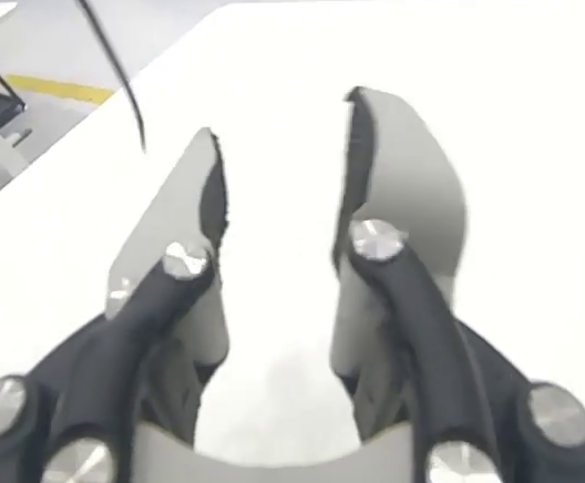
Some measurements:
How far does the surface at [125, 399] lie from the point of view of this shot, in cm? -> 7.4 cm
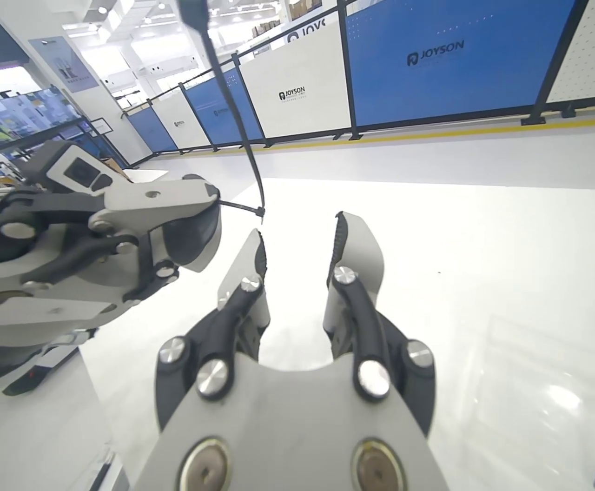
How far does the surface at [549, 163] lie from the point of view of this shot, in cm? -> 106.2 cm
